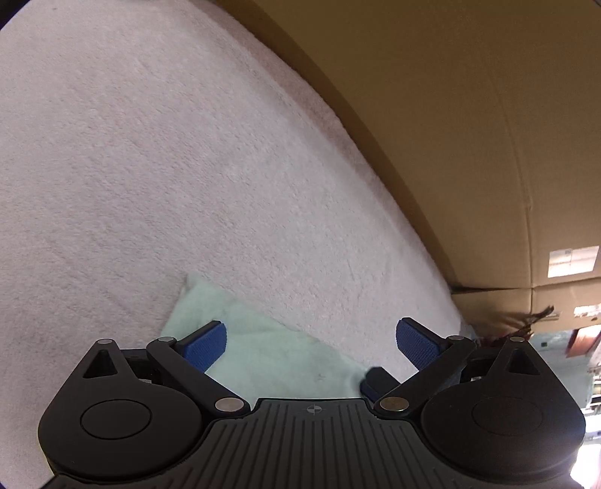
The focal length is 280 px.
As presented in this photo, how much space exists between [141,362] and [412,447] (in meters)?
0.089

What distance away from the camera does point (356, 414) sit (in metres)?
0.059

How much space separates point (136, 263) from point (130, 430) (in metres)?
0.118

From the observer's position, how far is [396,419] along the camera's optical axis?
0.193ft

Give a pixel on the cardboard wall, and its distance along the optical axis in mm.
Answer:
(470, 113), 217 mm

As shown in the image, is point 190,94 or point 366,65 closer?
point 190,94

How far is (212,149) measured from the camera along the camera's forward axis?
0.604ft

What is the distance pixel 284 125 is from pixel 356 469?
0.255 meters

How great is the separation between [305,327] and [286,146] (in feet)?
0.514

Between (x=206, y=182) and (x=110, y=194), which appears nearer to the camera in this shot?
(x=110, y=194)

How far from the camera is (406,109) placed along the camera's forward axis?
248 millimetres

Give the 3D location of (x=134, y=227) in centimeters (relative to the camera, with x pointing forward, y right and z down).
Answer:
(14.0, -10.4, -1.7)

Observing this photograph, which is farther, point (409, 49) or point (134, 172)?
point (409, 49)

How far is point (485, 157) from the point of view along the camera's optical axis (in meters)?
0.252

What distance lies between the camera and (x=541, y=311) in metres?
0.476

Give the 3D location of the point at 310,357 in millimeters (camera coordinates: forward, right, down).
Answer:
(220, -1, 82)

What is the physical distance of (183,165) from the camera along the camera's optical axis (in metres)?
0.167

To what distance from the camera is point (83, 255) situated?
11.6 centimetres
